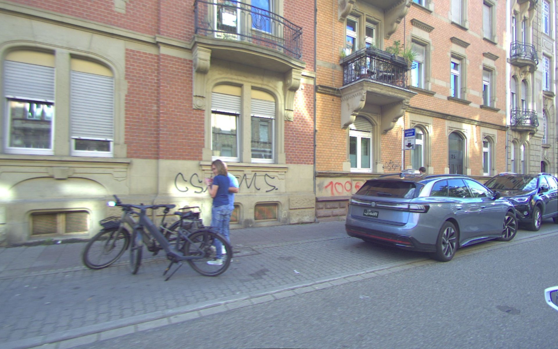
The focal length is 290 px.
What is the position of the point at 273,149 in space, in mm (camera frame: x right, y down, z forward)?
(-227, -761, 8489)

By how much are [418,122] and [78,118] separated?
11.9m

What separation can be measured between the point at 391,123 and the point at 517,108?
11.7 meters

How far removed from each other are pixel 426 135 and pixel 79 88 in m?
12.3

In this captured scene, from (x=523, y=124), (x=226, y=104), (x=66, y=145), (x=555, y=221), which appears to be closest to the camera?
(x=66, y=145)

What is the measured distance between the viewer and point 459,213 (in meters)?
5.39

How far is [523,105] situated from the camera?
17.3m

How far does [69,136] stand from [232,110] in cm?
375

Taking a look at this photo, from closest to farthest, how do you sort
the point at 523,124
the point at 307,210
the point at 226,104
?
1. the point at 226,104
2. the point at 307,210
3. the point at 523,124

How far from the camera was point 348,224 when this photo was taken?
572cm

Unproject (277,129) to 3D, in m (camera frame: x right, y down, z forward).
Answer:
(-0.09, -1.32, 8.38)

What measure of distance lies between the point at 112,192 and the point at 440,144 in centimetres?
1270

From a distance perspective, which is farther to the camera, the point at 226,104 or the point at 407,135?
the point at 407,135

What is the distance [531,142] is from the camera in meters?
17.5

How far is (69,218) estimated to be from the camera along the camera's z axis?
6.24 m

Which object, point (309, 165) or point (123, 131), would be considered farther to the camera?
point (309, 165)

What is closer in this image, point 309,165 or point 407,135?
point 309,165

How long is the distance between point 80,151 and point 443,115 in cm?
1356

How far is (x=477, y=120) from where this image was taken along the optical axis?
14.1 m

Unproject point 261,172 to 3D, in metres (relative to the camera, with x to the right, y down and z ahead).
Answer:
(-0.54, -0.12, 8.05)

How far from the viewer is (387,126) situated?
10386 millimetres

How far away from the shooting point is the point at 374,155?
415 inches

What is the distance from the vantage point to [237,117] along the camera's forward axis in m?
7.94
